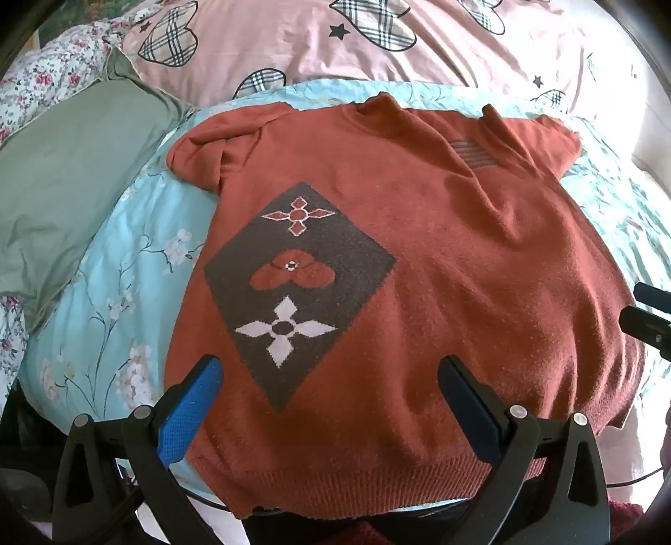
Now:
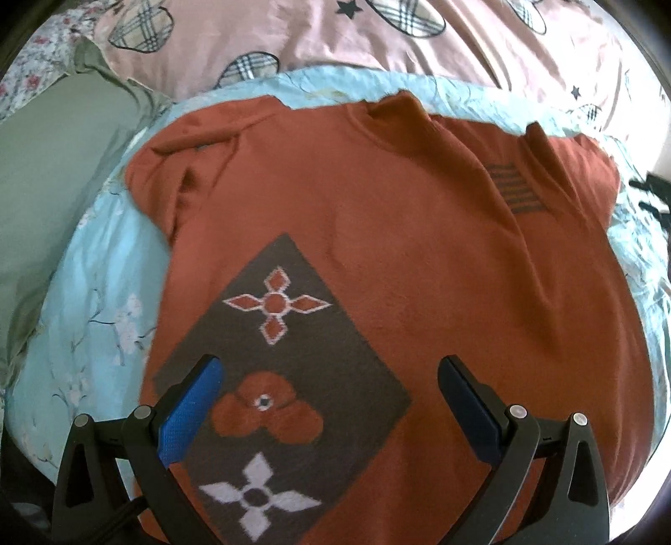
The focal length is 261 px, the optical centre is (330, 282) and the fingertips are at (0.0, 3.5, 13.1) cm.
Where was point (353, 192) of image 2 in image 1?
[348, 158]
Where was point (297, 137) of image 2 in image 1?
[306, 128]
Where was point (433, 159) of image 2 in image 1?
[407, 138]
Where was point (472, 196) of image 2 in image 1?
[436, 158]
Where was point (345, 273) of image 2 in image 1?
[346, 198]
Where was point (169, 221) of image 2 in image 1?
[216, 179]
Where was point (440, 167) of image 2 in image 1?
[412, 142]
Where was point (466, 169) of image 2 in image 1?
[431, 141]
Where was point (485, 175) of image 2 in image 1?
[445, 143]
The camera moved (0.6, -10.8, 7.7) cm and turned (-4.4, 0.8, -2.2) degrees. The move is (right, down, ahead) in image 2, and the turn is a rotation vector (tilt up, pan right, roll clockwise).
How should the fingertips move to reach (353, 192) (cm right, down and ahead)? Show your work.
In image 1: (348, 158)
Lens distortion: too large to triangulate
Depth ≈ 23.8 cm
Right of the camera ≈ 2.2 cm
Down from the camera ≈ -8.6 cm
Offset = (right, down, depth) − fingertips = (2.2, -8.6, 23.8) − (0.0, 3.5, 13.1) = (2.2, -12.1, 10.7) cm
Between the fingers? no
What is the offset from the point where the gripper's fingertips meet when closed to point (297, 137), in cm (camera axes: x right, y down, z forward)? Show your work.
In image 1: (306, 128)
Lens distortion: too large to triangulate
Depth ≈ 28.0 cm
Right of the camera ≈ -3.9 cm
Down from the camera ≈ -17.6 cm
Offset = (right, down, depth) − fingertips = (-3.9, -17.6, 28.0) − (0.0, 3.5, 13.1) = (-3.9, -21.1, 14.9) cm
Between the fingers? no
